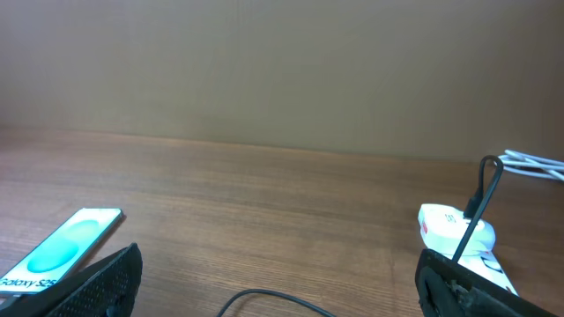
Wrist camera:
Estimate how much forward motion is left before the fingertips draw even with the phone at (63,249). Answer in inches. Approximately 7.5in
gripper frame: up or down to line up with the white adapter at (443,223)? Down
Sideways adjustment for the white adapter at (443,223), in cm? Right by 18.2cm
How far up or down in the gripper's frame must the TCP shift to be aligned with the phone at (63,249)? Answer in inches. Down by 6.8in
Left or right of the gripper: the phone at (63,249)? Left
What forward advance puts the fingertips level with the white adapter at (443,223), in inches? Approximately 7.4in
